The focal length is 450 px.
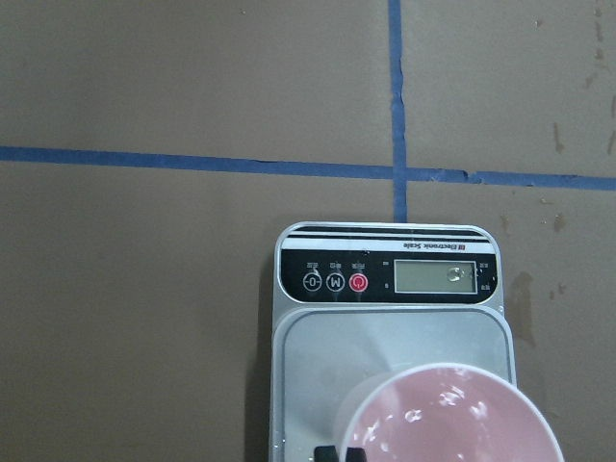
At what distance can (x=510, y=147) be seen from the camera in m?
0.334

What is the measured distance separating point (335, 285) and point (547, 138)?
202 millimetres

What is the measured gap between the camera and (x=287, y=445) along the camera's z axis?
9.87 inches

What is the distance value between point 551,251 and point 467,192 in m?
0.074

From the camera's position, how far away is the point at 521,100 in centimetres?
34.2

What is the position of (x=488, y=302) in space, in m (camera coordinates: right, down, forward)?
(0.117, 0.045, 0.291)

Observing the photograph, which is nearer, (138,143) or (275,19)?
(138,143)

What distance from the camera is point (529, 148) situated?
336mm

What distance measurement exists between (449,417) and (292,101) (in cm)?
22.9

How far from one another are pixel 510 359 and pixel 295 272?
14.0cm

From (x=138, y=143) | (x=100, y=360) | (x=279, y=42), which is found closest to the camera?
(x=100, y=360)

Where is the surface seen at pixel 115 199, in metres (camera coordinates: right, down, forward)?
(-0.130, -0.023, 0.300)

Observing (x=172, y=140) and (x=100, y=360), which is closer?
(x=100, y=360)

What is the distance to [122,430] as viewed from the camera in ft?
0.903

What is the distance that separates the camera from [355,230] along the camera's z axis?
29.1cm

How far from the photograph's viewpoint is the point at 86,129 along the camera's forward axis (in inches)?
12.11

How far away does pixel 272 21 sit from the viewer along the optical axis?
13.17 inches

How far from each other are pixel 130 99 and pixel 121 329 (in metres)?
0.158

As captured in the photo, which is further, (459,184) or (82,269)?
(459,184)

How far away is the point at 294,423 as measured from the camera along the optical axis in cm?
25.3

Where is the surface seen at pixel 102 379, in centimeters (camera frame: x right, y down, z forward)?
(-12.9, 9.1, 27.9)

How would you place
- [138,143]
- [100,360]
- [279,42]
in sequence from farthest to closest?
1. [279,42]
2. [138,143]
3. [100,360]

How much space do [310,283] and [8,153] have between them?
22.2cm
